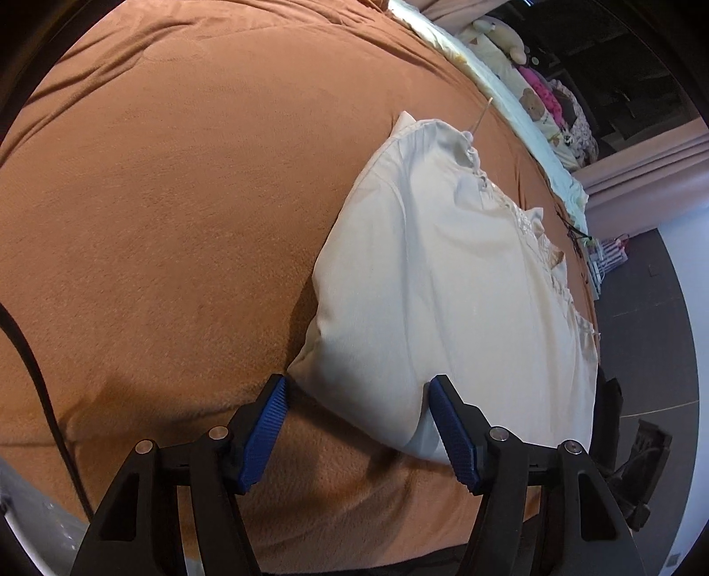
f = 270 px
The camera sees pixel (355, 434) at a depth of 12.0 cm.
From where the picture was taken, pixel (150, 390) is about 7.6 cm away.
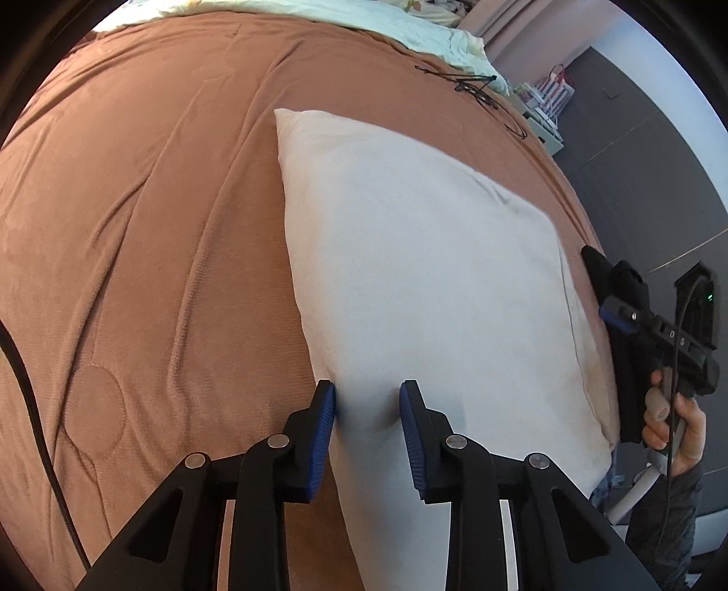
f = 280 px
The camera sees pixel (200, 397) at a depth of 11.6 cm.
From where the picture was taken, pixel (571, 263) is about 37.3 cm away.
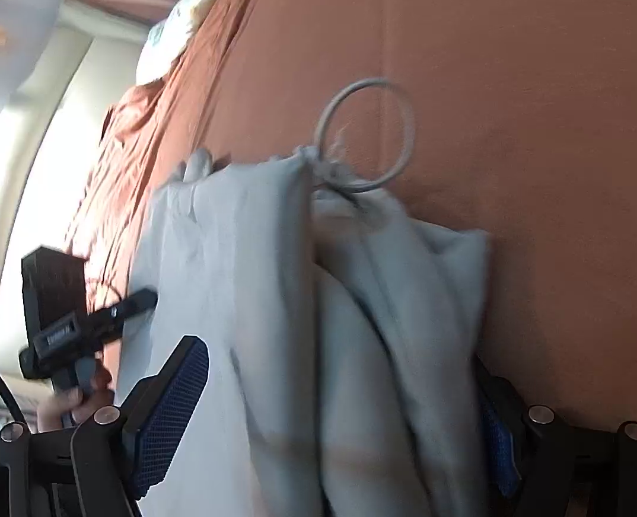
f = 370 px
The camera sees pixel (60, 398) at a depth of 23.0 cm.
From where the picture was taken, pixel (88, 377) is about 23.9 cm away.
